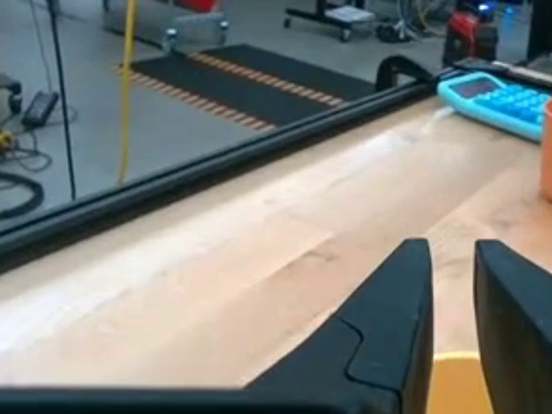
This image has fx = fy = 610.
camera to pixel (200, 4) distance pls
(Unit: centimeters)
Roughly 386.7 cm.
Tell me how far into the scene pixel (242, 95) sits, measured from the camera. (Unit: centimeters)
Roughly 313.4 cm.
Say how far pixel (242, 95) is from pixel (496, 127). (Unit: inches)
Roughly 101.0 in.
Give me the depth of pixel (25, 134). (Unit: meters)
Roughly 2.666 m.
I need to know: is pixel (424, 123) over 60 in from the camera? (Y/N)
N.
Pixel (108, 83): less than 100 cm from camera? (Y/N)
N.
